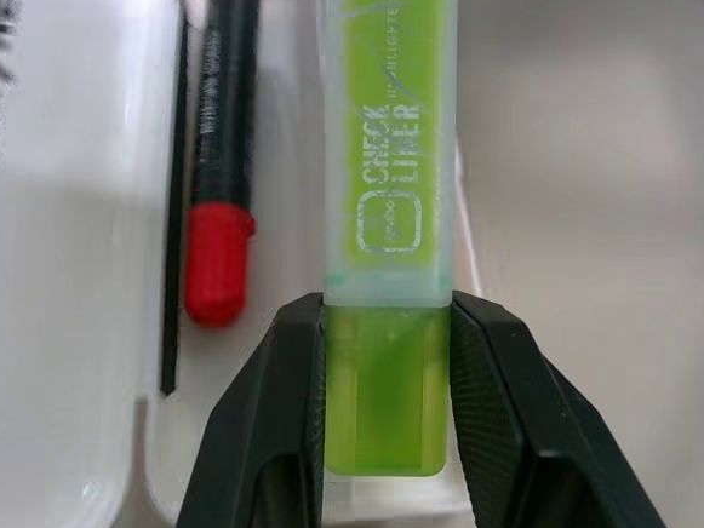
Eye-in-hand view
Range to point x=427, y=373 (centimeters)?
8.8 centimeters.

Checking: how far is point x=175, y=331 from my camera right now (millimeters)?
127 millimeters.

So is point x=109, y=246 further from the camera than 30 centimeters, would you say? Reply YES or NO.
NO.

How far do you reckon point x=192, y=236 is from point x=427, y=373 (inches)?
3.0 inches.

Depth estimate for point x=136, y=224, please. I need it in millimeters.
125 millimeters.

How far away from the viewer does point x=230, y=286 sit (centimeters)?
12.9 centimeters.

